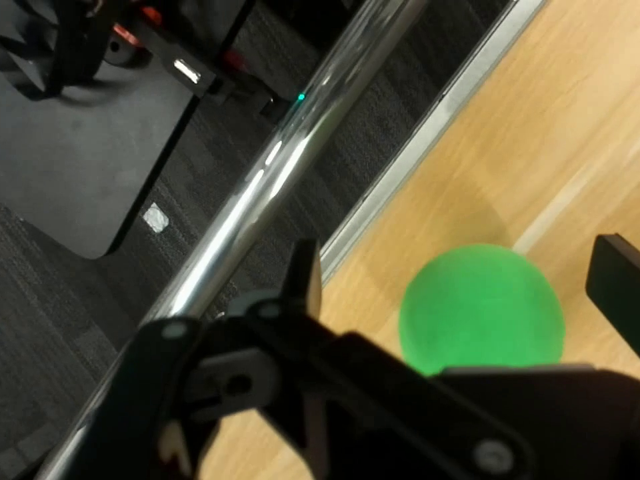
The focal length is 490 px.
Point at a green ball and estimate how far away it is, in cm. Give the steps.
Position in the image: (481, 312)
Endpoints: (400, 314), (558, 300)
Span in the image = √((558 - 400)² + (314 - 300)²) = 159 px
True span ≈ 5.5 cm
Depth = focal length × true span / span in the image = 490 × 5.5 / 159 = 16.9 cm
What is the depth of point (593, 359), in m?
0.211
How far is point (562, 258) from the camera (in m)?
0.205
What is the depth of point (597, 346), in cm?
21.0
